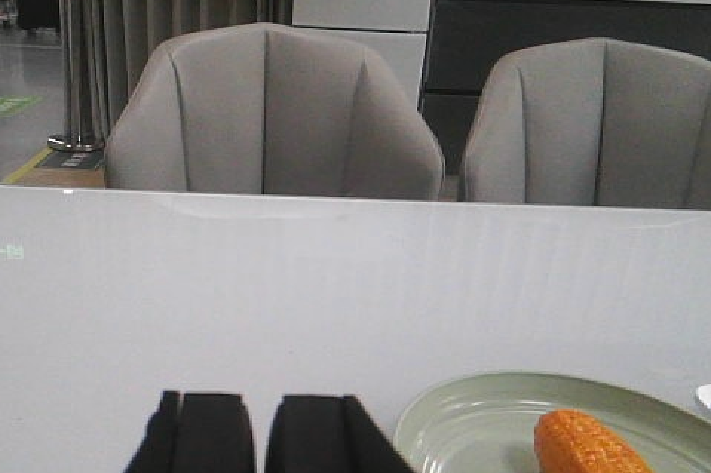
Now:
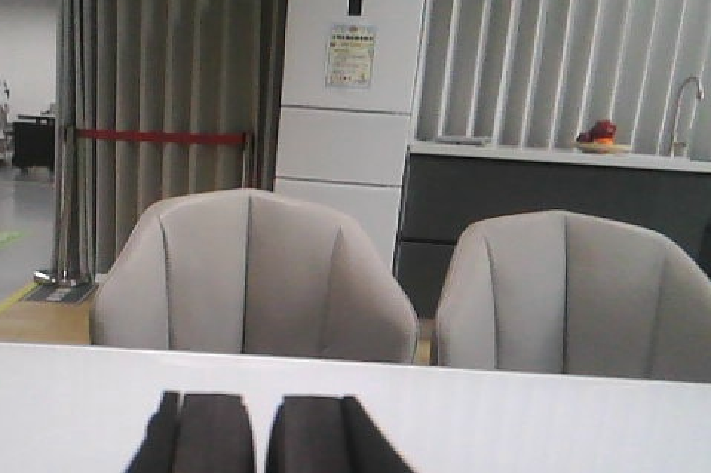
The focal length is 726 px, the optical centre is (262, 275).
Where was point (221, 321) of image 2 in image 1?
[240, 164]
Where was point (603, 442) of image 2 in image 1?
[638, 265]
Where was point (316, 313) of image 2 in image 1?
[338, 154]
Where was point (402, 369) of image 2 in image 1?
[428, 207]
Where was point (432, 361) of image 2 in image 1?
[459, 198]
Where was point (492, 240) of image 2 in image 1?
[525, 71]
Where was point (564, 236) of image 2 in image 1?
[603, 65]
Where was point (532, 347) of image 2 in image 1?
[563, 181]
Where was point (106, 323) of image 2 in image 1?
[120, 168]
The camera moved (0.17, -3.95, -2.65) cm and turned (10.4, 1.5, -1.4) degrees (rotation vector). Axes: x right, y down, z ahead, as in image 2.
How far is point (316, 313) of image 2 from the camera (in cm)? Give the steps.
In image 1: (338, 154)
Lens distortion: small
Without the rotation = (338, 154) rotated by (-10.4, -1.5, 1.4) degrees = (319, 289)
Disparity in y = 289 - 313 = -24 px
Pixels from centre = 289 - 275 = 14 px
Depth = (focal length * move down - pixels from centre * move ahead) / disparity = (726 * (-3.95) - 14 * (-2.65)) / (-24) = (-2867.7 - (-37.1)) / (-24) = -2830.6 / (-24) = 117.9 cm
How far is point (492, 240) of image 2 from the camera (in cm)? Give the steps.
In image 1: (525, 71)
Lens distortion: small
Without the rotation = (525, 71) rotated by (-10.4, -1.5, 1.4) degrees = (499, 215)
Disparity in y = 215 - 240 = -25 px
Pixels from centre = 215 - 275 = -60 px
Depth = (focal length * move down - pixels from centre * move ahead) / disparity = (726 * (-3.95) - (-60) * (-2.65)) / (-25) = (-2867.7 - 159) / (-25) = -3026.7 / (-25) = 121.1 cm
